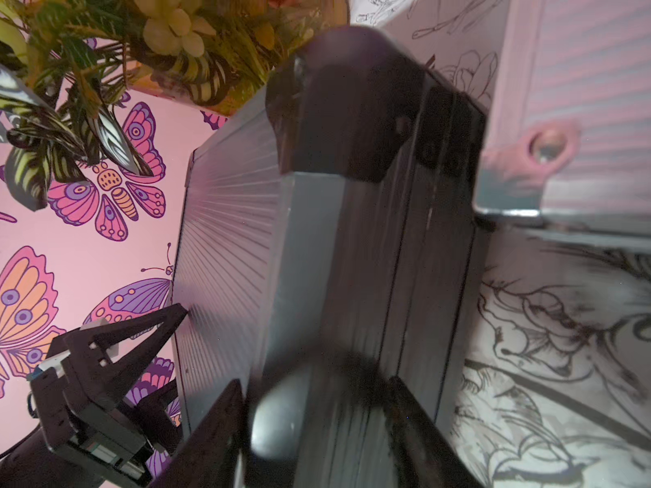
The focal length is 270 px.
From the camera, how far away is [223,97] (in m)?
0.25

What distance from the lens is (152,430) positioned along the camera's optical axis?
229mm

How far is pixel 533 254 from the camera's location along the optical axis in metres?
0.12

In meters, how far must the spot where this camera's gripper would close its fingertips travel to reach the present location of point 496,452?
0.08

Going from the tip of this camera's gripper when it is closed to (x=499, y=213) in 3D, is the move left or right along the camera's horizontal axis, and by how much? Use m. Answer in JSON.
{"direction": "right", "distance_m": 0.046}

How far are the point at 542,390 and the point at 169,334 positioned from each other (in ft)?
0.73

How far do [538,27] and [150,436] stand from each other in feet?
1.06

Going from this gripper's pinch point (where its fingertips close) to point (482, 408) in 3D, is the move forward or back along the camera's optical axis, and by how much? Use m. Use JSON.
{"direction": "forward", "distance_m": 0.029}

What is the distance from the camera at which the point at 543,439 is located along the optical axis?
10.7cm

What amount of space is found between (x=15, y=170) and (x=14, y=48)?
0.09m

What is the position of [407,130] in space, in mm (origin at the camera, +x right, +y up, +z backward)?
(22, 29, -75)

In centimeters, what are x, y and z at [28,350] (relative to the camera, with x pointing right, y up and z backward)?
(-46.0, -15.3, -40.6)

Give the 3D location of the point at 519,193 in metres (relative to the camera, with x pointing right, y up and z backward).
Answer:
(0.045, 0.011, -0.065)

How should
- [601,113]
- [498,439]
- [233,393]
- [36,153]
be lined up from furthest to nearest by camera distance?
[36,153]
[498,439]
[233,393]
[601,113]

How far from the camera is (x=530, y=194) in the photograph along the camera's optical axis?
2.50 inches

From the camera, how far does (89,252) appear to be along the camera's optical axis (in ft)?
1.40

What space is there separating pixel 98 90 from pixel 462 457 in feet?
0.97

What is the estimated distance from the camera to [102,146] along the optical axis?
0.639ft

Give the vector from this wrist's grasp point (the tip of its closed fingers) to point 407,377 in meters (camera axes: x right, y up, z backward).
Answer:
(0.032, 0.005, -0.003)

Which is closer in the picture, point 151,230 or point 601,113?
point 601,113

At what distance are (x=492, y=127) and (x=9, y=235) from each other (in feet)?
1.91

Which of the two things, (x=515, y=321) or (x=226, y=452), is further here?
(x=515, y=321)

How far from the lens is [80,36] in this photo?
0.17 m

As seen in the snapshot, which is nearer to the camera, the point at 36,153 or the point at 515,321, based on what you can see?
the point at 515,321

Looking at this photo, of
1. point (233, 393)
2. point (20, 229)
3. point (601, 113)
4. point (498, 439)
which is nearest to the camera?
point (601, 113)

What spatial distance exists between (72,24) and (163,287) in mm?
411

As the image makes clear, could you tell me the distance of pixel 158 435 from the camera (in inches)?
8.95
